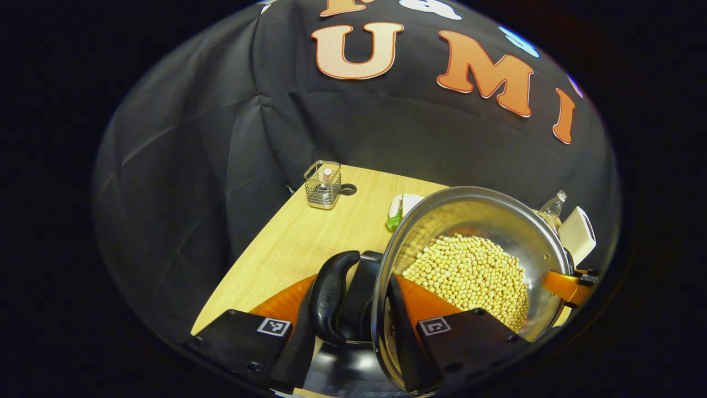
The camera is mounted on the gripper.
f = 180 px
- the pot at [475, 215] range from camera: 19 cm
- sensor-to-pixel [279, 315] distance: 8 cm
- sensor-to-pixel [403, 303] distance: 9 cm
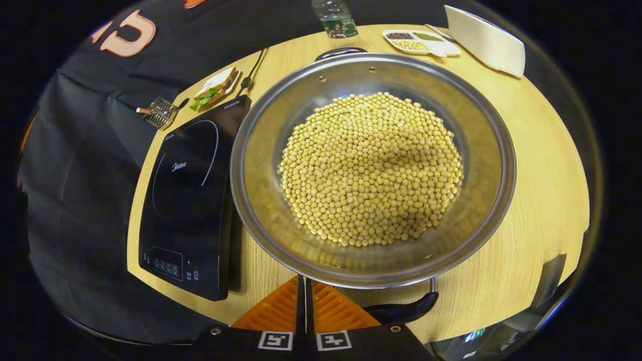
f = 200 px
- pixel [225, 203] range from camera: 19 cm
- sensor-to-pot at [372, 168] distance: 18 cm
- sensor-to-pixel [167, 209] distance: 22 cm
